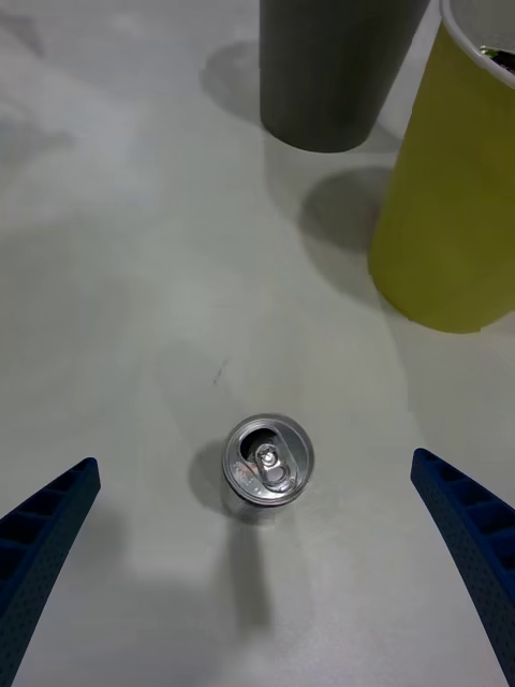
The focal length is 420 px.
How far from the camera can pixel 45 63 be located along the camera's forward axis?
56.7cm

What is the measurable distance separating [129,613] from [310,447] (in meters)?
0.170

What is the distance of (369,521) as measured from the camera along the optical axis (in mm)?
320

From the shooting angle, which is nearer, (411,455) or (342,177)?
(411,455)

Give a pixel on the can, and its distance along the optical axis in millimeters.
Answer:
[268,465], 235 millimeters

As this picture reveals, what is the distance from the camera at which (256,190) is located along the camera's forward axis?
485 mm

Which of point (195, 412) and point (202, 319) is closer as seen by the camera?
point (195, 412)

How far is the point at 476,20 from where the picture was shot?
0.320 m

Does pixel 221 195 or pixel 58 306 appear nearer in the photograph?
pixel 58 306

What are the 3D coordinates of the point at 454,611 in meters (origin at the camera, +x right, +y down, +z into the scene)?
(0.143, 0.188, 0.296)

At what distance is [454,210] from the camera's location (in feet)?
0.978

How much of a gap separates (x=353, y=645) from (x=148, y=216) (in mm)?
420

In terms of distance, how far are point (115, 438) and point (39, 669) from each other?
149 millimetres

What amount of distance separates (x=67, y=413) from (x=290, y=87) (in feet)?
1.371

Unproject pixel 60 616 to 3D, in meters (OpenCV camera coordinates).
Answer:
(-0.126, 0.177, 0.273)

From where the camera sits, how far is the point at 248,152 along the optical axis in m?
0.516

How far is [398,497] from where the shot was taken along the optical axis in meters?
0.331

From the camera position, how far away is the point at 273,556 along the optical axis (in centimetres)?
30.2
